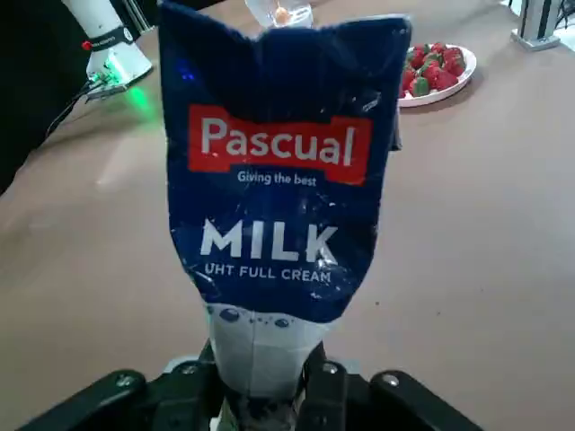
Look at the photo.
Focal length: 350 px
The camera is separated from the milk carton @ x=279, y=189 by 86 millimetres.
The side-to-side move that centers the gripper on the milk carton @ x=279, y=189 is 7 millimetres to the right.
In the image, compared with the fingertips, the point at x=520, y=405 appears lower.
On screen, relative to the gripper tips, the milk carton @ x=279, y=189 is higher.
